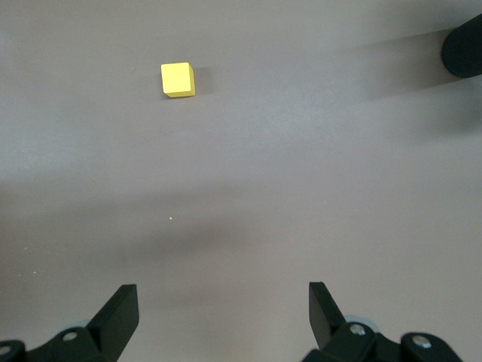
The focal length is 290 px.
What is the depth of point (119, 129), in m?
0.573
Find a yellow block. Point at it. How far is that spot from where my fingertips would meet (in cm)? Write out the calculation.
Where the fingertips would meet: at (223, 288), depth ≈ 16.4 cm
Yellow block: at (178, 75), depth ≈ 50.6 cm
Ahead = object depth - fingertip depth = 50.6 - 16.4 = 34.2 cm
Right of the fingertips ≈ -10.2 cm
Down from the fingertips ≈ -24.6 cm
Total distance = √(ahead² + right² + down²) = √(34.2² + (-10.2)² + (-24.6)²) = 43.3 cm
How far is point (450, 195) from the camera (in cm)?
57.8
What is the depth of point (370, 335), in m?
0.102
